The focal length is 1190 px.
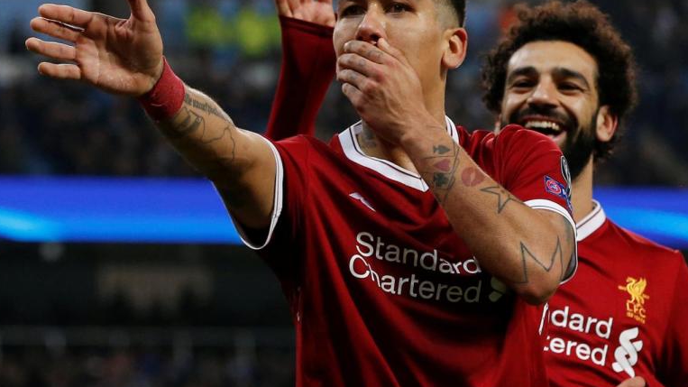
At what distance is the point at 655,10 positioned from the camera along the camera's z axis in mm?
19855

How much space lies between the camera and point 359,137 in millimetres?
2955

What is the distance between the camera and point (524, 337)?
2.79 metres

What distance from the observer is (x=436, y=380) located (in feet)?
8.80

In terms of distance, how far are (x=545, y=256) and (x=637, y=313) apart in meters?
1.31

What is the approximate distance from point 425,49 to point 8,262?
13.4 metres

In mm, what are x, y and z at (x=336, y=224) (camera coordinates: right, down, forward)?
(-16, 70, 2736)

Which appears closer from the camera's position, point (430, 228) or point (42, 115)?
point (430, 228)

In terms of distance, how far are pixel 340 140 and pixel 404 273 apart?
16.1 inches

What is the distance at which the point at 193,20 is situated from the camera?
61.0 feet

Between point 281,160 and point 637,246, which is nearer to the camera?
point 281,160

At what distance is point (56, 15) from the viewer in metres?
2.45

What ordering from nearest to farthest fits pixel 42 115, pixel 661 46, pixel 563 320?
pixel 563 320 → pixel 42 115 → pixel 661 46

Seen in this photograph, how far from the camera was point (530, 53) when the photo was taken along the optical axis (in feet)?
13.6

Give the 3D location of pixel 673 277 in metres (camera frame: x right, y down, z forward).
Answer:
(1.07, 0.27, 3.86)

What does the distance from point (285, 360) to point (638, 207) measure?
15.2 feet

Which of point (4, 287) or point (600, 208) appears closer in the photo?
point (600, 208)

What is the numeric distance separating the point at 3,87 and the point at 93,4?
340 centimetres

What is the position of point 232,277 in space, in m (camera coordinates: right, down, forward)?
(-1.49, 1.12, 15.93)

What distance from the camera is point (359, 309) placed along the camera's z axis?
2713 mm

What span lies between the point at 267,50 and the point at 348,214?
51.5ft

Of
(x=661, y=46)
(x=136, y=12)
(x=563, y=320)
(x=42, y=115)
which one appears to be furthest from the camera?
(x=661, y=46)

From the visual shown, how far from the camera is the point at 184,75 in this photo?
1719 cm
